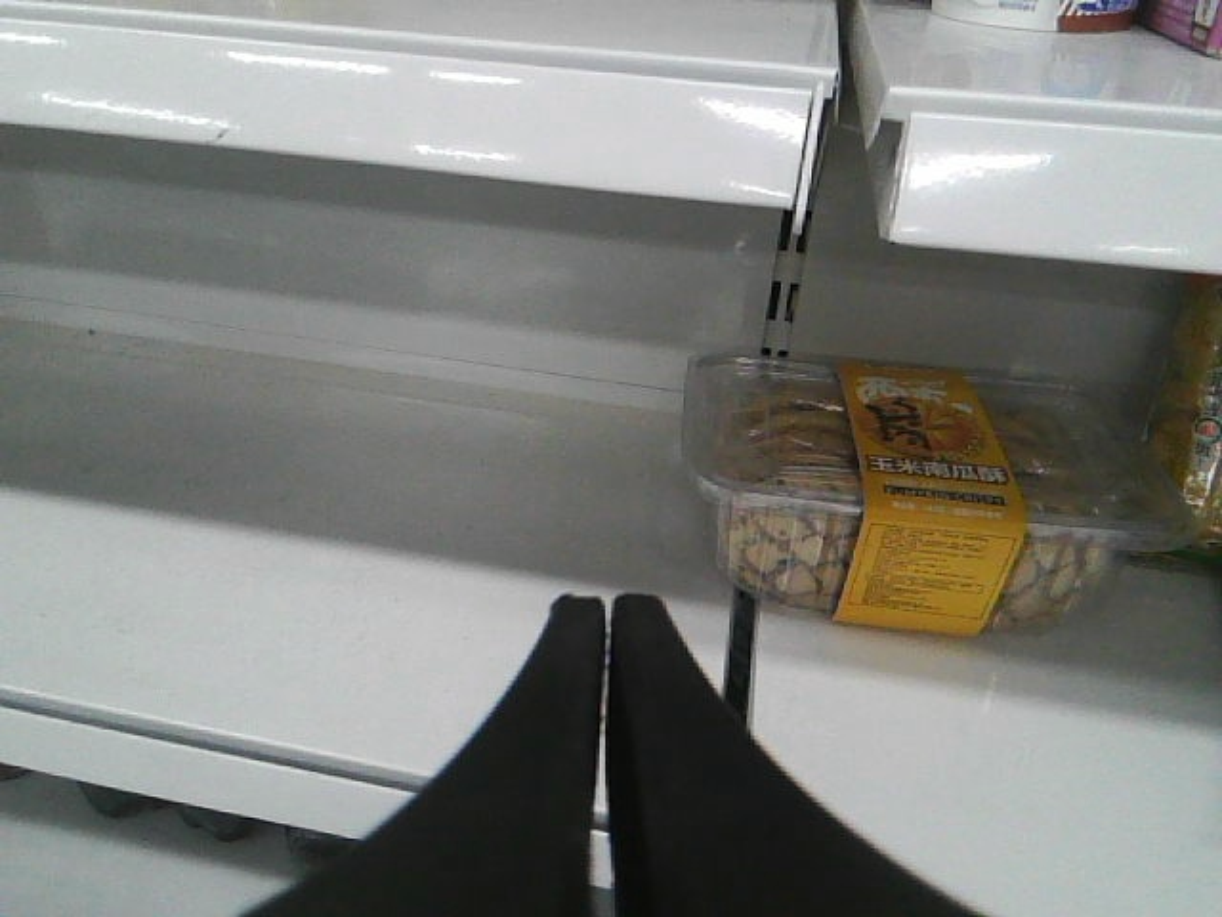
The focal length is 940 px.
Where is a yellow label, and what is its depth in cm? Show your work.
Pixel: (944, 520)
Edge pixels: (863, 497), (1022, 500)
Size in the image = sqrt((1022 - 863)^2 + (500 - 497)^2) = 159 px
Physical size: about 7.4 cm
Distance = focal length * physical size / size in the image = 940 * 7.4 / 159 = 43.7 cm
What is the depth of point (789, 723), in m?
0.442
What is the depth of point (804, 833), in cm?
6.8
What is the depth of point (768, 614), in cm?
50.3
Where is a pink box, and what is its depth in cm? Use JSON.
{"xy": [1186, 29], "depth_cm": 28.8}
